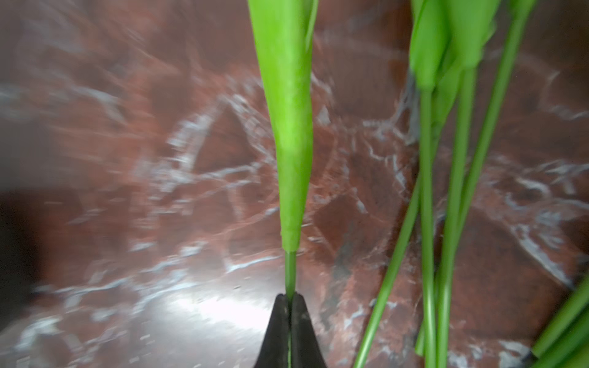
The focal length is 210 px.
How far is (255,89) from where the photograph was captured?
0.12m

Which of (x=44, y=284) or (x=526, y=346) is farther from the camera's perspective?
(x=44, y=284)

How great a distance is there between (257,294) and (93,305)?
0.12m

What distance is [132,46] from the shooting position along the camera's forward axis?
131mm

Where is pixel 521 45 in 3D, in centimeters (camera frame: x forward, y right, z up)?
(10.4, 11.8, 6.6)

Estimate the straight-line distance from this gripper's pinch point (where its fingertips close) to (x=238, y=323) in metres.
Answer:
0.06

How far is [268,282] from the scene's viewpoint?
0.13 m

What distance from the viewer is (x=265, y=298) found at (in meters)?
0.13

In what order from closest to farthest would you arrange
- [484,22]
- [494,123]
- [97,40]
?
[484,22]
[494,123]
[97,40]

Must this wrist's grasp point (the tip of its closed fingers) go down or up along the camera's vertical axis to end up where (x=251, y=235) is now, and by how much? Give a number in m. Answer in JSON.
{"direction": "up", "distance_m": 0.021}

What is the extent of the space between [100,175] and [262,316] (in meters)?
0.14

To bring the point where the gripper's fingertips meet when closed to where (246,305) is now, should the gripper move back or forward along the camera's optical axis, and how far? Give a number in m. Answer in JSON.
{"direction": "forward", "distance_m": 0.036}

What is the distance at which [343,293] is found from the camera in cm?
12.2

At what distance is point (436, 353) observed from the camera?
0.11 meters

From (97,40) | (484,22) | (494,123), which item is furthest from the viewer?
(97,40)

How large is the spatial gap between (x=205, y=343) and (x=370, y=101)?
17.4 centimetres

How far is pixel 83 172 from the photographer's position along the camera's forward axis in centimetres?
14.0

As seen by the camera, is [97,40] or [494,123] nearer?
[494,123]

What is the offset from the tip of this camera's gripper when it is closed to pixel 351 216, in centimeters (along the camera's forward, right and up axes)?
(2.5, 3.8, 3.4)

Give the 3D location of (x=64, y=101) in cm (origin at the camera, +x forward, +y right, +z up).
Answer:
(13.9, -14.9, 5.3)

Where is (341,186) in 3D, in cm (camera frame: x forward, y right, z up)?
(11.9, 3.1, -0.1)

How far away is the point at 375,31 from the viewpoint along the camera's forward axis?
0.367 feet

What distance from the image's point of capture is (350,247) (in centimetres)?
12.0

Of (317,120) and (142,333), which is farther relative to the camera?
(142,333)

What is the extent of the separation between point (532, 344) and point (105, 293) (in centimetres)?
26.1

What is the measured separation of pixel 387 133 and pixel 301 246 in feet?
0.25

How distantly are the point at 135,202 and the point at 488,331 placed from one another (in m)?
0.22
